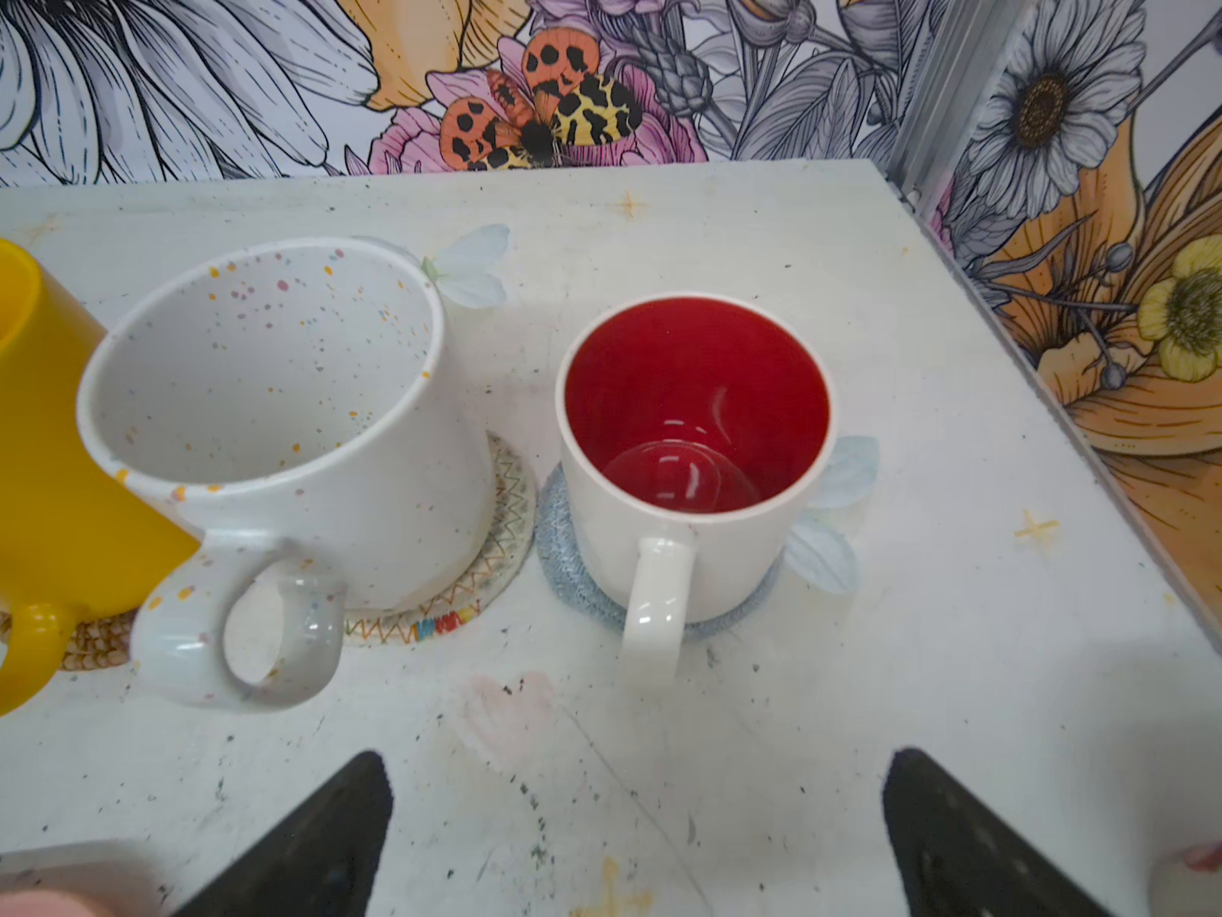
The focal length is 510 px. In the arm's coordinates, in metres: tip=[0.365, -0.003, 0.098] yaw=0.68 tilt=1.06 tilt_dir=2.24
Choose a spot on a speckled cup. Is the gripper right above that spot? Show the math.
Speckled cup: at (267, 399)
Going straight down, the gripper lands at: (627, 813)
Error right in the image ~ -0.130 m
Error up in the image ~ 0.116 m
Image right, in the arm's axes = (cos(yaw), sin(yaw)) = (cos(0.68), sin(0.68)) = (0.778, 0.629)
Image up, in the arm's axes = (-sin(yaw), cos(yaw)) = (-0.629, 0.778)
Move = error right * image right + error up * image up = -0.130 * (0.778, 0.629) + 0.116 * (-0.629, 0.778) = (-0.174, 0.008) m
Goal = tip + move = (0.365, -0.003) + (-0.174, 0.008) = (0.191, 0.005) m
Length of the move = sqrt((-0.174)**2 + 0.008**2) = 0.174 m
Lined up (within 0.02 m)? 0.174 >= 0.02, so no
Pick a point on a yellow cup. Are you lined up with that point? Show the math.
Yellow cup: at (38, 539)
Going straight down, the gripper lands at: (627, 813)
Error right in the image ~ -0.174 m
Error up in the image ~ 0.062 m
Image right, in the arm's axes = (cos(yaw), sin(yaw)) = (cos(0.68), sin(0.68)) = (0.778, 0.629)
Image up, in the arm's axes = (-sin(yaw), cos(yaw)) = (-0.629, 0.778)
Move = error right * image right + error up * image up = -0.174 * (0.778, 0.629) + 0.062 * (-0.629, 0.778) = (-0.174, -0.061) m
Goal = tip + move = (0.365, -0.003) + (-0.174, -0.061) = (0.191, -0.064) m
Length of the move = sqrt((-0.174)**2 + (-0.061)**2) = 0.184 m
Lined up (within 0.02 m)? 0.184 >= 0.02, so no
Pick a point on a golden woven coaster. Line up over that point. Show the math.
Golden woven coaster: at (461, 603)
Going straight down, the gripper lands at: (627, 813)
Error right in the image ~ -0.065 m
Error up in the image ~ 0.066 m
Image right, in the arm's axes = (cos(yaw), sin(yaw)) = (cos(0.68), sin(0.68)) = (0.778, 0.629)
Image up, in the arm's axes = (-sin(yaw), cos(yaw)) = (-0.629, 0.778)
Move = error right * image right + error up * image up = -0.065 * (0.778, 0.629) + 0.066 * (-0.629, 0.778) = (-0.092, 0.010) m
Goal = tip + move = (0.365, -0.003) + (-0.092, 0.010) = (0.273, 0.007) m
Length of the move = sqrt((-0.092)**2 + 0.010**2) = 0.093 m
Lined up before moving (within 0.02 m)? 0.093 >= 0.02, so no
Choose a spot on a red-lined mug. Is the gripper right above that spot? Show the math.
Red-lined mug: at (695, 396)
Going straight down, the gripper lands at: (627, 813)
Error right in the image ~ 0.026 m
Error up in the image ~ 0.131 m
Image right, in the arm's axes = (cos(yaw), sin(yaw)) = (cos(0.68), sin(0.68)) = (0.778, 0.629)
Image up, in the arm's axes = (-sin(yaw), cos(yaw)) = (-0.629, 0.778)
Move = error right * image right + error up * image up = 0.026 * (0.778, 0.629) + 0.131 * (-0.629, 0.778) = (-0.062, 0.118) m
Goal = tip + move = (0.365, -0.003) + (-0.062, 0.118) = (0.303, 0.115) m
Length of the move = sqrt((-0.062)**2 + 0.118**2) = 0.133 m
Lined up (within 0.02 m)? 0.133 >= 0.02, so no
